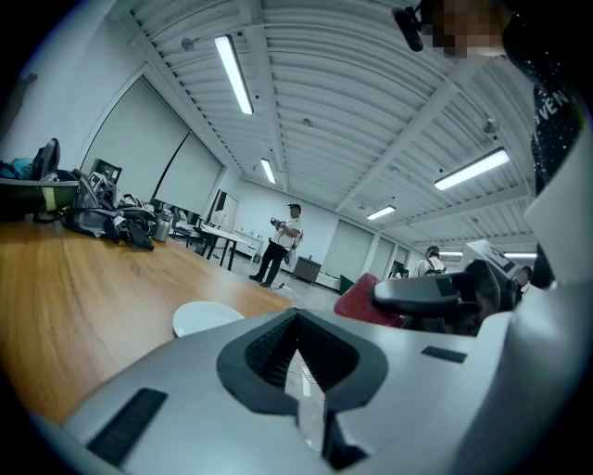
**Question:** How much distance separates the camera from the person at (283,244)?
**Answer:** About 2703 mm.

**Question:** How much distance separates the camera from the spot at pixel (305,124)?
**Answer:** About 2012 mm.

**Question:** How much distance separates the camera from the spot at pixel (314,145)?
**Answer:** About 2497 mm.

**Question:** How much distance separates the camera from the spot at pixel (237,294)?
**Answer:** About 423 mm.

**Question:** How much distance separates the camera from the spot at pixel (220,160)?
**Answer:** About 3674 mm.

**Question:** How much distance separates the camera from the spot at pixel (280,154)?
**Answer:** About 2945 mm.

